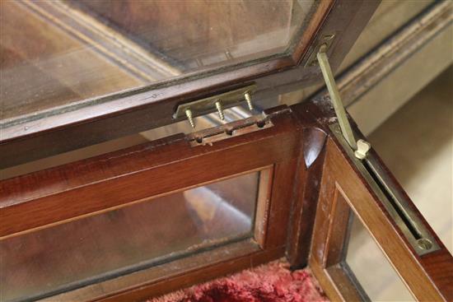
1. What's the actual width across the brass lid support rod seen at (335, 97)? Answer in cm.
~0.8 cm
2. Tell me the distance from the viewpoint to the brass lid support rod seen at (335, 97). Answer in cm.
~76.4 cm
